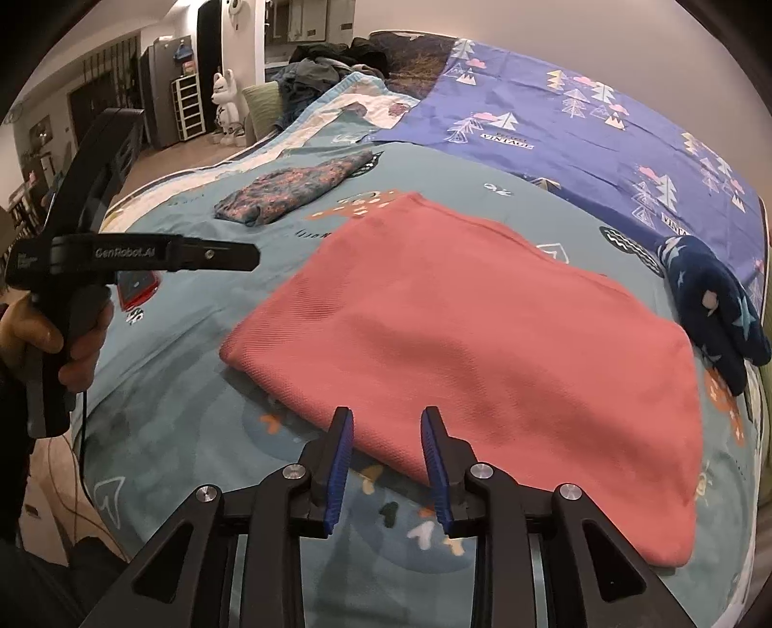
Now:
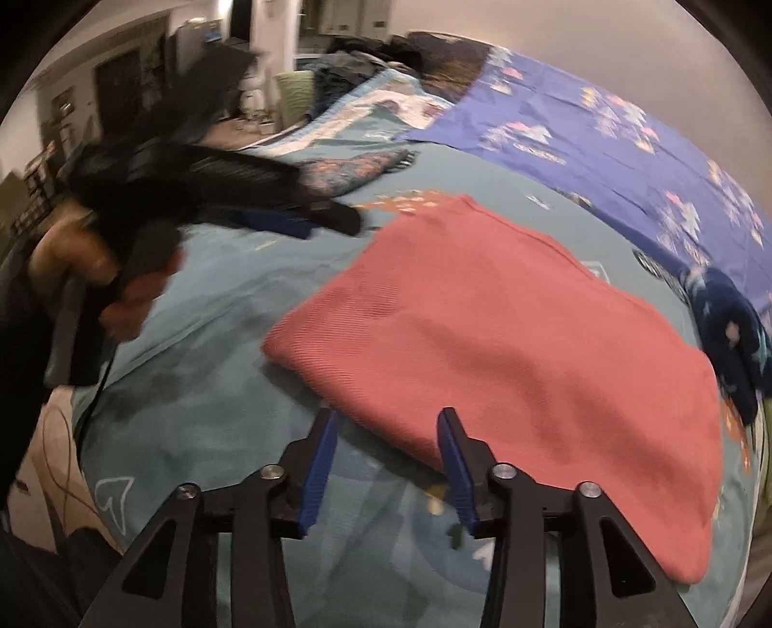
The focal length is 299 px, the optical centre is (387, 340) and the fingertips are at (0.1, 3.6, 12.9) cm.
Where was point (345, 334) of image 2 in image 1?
[290, 336]
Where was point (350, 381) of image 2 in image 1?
[297, 380]
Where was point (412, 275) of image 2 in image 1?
[354, 276]
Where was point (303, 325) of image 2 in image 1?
[252, 331]
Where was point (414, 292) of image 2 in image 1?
[355, 293]
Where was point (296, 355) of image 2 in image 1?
[248, 359]
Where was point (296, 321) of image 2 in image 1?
[247, 328]
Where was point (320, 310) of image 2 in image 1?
[267, 316]
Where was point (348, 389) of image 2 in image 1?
[296, 388]
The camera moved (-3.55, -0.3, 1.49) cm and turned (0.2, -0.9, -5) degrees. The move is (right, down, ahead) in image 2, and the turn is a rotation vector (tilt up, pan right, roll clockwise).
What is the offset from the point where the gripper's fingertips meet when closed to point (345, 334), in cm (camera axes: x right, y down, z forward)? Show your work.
In image 1: (290, 336)
Lens distortion: too large to triangulate
Depth ≈ 16.9 cm
Right of the camera = (x − centre x) × depth / focal length = (345 − 387) × 16.9 / 299 = -2.4 cm
Down from the camera = (y − centre y) × depth / focal length = (334 − 340) × 16.9 / 299 = -0.3 cm
Offset = (right, down, depth) − fingertips = (-2.4, -0.3, 16.9) − (0.1, 3.6, 12.9) = (-2.5, -3.9, 4.0) cm
Is that point where the fingertips would close? no
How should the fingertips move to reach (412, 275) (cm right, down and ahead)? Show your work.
In image 1: (354, 276)
Lens distortion: small
With the camera's turn undone = (354, 276) rotated by (-0.2, 0.9, 5) degrees = (364, 275)
Shift in x = 364 − 412 = -48 px
Pixels from centre = 364 − 387 = -23 px
Depth = (focal length × move right − pixels from centre × move ahead) / shift = (299 × (-3.55) − (-23) × 1.49) / (-48) = (-1061.45 − (-34.27)) / (-48) = -1027.18 / (-48) = 21.4 cm
Right of the camera = (x − centre x) × depth / focal length = (412 − 387) × 21.4 / 299 = 1.8 cm
Down from the camera = (y − centre y) × depth / focal length = (275 − 340) × 21.4 / 299 = -4.7 cm
Offset = (right, down, depth) − fingertips = (1.8, -4.7, 21.4) − (0.1, 3.6, 12.9) = (1.7, -8.3, 8.5) cm
Is that point where the fingertips would close? no
